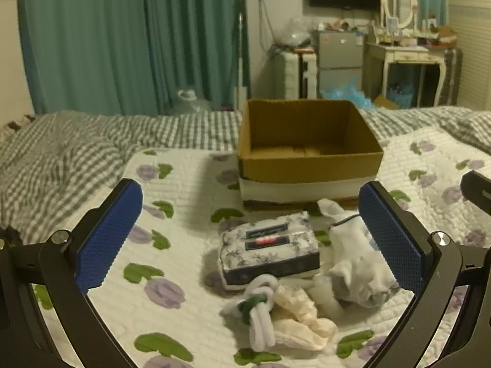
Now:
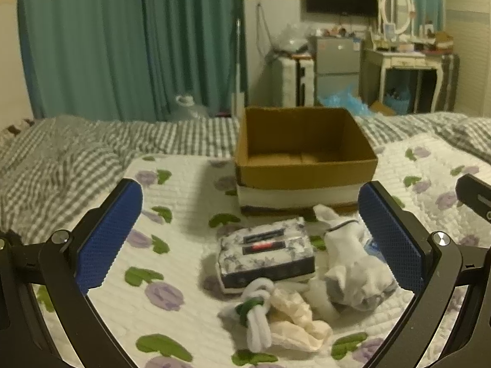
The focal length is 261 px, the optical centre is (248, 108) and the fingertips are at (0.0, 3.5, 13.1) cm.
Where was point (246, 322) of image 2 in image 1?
[249, 320]
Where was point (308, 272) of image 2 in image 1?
[312, 268]
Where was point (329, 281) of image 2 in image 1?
[334, 277]
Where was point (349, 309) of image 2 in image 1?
[355, 306]
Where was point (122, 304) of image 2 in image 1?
[121, 303]
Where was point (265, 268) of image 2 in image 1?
[269, 263]
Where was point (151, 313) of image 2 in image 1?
[150, 311]
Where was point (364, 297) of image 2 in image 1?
[370, 294]
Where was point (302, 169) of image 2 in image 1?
[305, 162]
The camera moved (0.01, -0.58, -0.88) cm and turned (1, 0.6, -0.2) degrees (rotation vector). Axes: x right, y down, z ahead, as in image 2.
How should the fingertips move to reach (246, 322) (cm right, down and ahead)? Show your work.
Match in image 1: (249, 320)
Lens distortion: too large to triangulate
Depth ≈ 20.2 cm
Right of the camera ≈ -0.2 cm
Down from the camera ≈ 22.3 cm
Offset = (right, down, depth) − fingertips = (-0.2, 22.3, 20.2) − (0.0, 3.5, 13.1) = (-0.2, 18.8, 7.1) cm
Would the fingertips close on that exact spot? no
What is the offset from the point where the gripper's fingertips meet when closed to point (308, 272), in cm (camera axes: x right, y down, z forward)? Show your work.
Match in image 1: (312, 268)
Lens distortion: too large to triangulate
Depth ≈ 25.6 cm
Right of the camera ≈ 7.0 cm
Down from the camera ≈ 19.3 cm
Offset = (right, down, depth) − fingertips = (7.0, 19.3, 25.6) − (0.0, 3.5, 13.1) = (7.0, 15.8, 12.5) cm
Would the fingertips close on that exact spot? no
